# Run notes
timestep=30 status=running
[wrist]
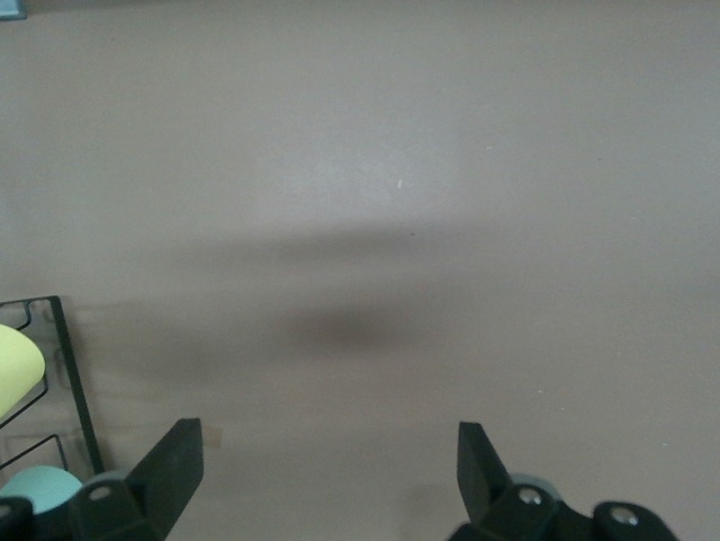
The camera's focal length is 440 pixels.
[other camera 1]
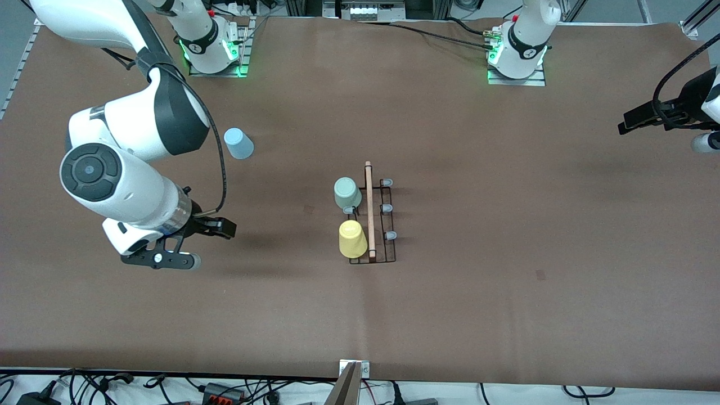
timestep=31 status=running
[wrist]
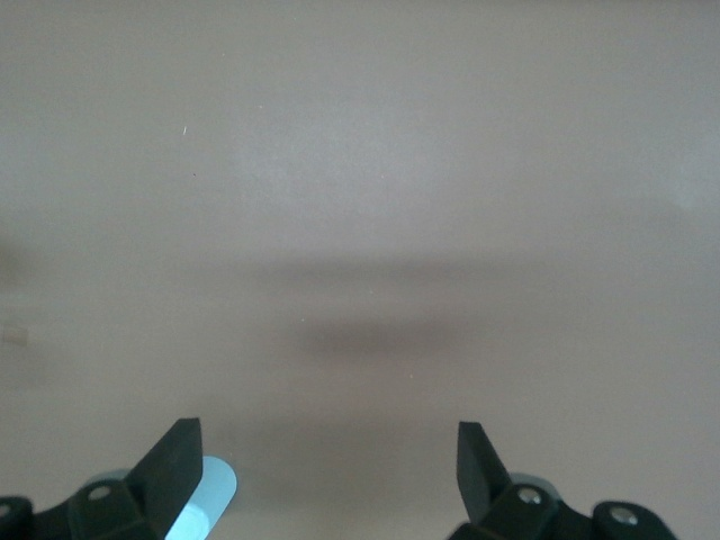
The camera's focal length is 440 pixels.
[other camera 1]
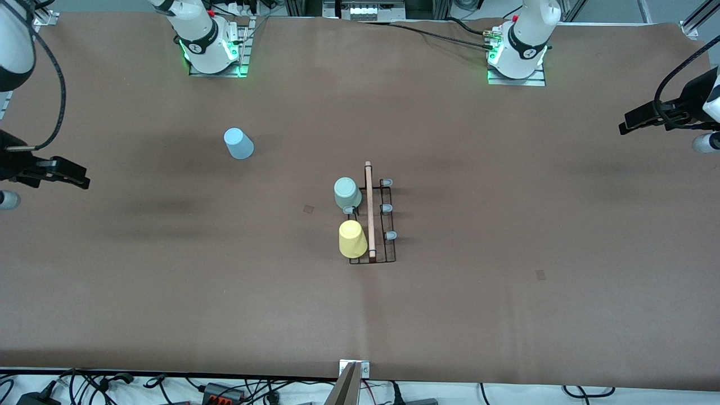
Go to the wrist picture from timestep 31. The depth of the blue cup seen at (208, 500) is 49.6cm.
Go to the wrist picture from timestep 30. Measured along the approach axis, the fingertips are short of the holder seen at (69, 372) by 27.7cm.
